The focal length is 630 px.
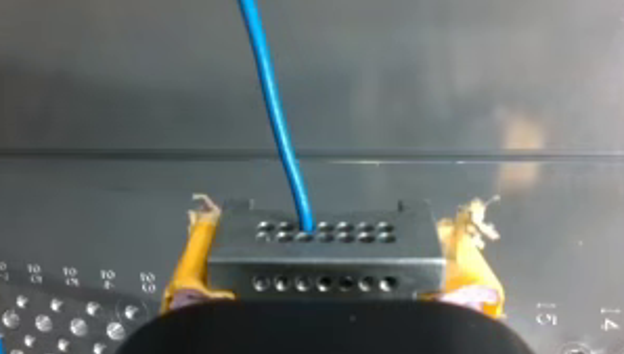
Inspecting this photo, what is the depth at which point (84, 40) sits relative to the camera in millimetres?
249

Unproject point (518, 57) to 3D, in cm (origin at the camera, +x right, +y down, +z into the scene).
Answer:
(6.5, -3.7, 19.7)

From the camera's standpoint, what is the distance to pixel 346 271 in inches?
4.47

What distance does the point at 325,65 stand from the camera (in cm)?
21.9

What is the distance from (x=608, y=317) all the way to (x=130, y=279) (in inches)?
7.40

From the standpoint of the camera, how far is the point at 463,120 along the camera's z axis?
20.7 cm

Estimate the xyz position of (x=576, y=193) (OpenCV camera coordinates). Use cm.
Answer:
(8.5, 0.5, 20.1)

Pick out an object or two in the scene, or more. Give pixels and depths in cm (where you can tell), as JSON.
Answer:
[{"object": "blue cable", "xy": [269, 89]}, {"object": "perforated table", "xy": [551, 68], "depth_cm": 19.5}]

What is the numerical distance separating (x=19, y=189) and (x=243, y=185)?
4.30 inches

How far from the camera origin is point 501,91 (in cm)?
20.1

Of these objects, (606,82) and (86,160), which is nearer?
(606,82)

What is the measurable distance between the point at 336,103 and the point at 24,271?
172 mm

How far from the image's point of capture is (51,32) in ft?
0.833

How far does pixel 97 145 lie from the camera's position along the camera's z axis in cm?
26.0

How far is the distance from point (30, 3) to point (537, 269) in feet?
0.711

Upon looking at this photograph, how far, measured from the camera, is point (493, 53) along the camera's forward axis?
0.199 metres

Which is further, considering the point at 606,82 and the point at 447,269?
the point at 606,82

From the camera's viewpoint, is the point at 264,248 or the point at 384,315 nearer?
the point at 384,315
